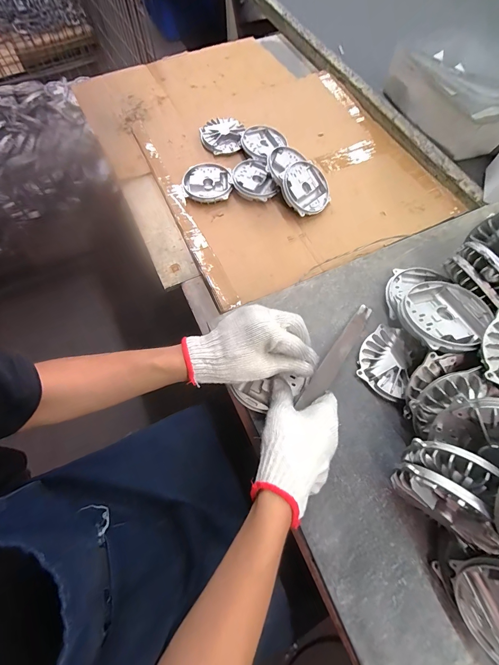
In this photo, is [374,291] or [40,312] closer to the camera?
[374,291]

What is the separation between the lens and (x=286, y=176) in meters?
0.616

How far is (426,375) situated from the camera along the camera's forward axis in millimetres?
389

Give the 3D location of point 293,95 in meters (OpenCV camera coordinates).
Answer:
(0.121, -0.647, 0.831)

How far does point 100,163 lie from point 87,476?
118.2 cm

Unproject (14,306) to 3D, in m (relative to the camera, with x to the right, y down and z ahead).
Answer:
(-1.093, -0.120, 1.418)

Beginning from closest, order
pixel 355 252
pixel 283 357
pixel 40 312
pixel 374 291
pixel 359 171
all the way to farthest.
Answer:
pixel 283 357
pixel 374 291
pixel 355 252
pixel 359 171
pixel 40 312

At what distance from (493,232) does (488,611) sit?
47.8 cm

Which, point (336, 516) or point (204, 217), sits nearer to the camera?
point (336, 516)

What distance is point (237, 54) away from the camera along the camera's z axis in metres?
0.925

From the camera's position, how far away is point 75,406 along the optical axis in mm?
357

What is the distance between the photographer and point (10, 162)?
1223 millimetres

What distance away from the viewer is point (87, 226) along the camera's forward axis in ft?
4.288

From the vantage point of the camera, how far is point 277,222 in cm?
64.4

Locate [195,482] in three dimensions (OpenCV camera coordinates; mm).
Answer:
(-88, 244, 495)

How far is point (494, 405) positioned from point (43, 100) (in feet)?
5.727

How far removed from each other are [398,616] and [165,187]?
811 mm

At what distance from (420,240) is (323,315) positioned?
242mm

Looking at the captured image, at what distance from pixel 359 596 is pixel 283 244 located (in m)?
0.554

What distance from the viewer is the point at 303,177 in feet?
2.085

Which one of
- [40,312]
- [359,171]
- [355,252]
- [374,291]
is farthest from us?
[40,312]

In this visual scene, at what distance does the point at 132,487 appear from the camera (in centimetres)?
45.8

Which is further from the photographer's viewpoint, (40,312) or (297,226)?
(40,312)
